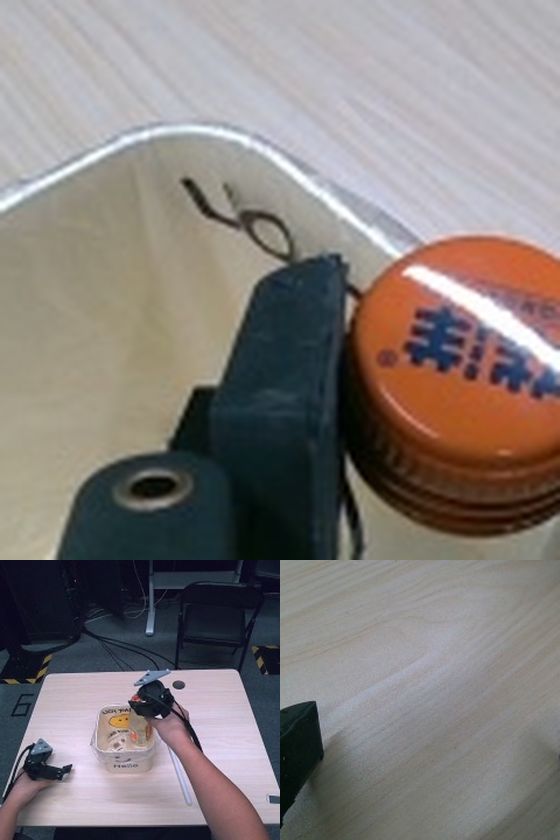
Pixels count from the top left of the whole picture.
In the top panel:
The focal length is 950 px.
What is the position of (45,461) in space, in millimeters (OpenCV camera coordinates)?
(-62, 49, 265)

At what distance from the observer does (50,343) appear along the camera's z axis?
0.236 m

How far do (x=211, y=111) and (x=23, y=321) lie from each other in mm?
209

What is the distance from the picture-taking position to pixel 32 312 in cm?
22.5

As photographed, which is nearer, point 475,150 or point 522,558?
point 522,558

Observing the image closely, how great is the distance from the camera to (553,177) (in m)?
0.389

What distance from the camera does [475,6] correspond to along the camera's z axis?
1.485 feet

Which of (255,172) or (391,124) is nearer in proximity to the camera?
(255,172)

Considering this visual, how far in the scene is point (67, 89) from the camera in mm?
424

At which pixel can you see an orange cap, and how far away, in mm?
(483,348), 89 mm

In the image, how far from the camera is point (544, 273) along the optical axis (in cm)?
9.5

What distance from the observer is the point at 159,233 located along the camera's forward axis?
0.234 metres

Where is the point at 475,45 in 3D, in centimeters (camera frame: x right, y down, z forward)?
(9.2, -10.9, 43.6)

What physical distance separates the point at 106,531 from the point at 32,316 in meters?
0.166

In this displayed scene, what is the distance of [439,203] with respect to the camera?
1.254 ft

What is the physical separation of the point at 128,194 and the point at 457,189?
7.80 inches

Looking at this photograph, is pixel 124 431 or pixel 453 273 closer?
pixel 453 273
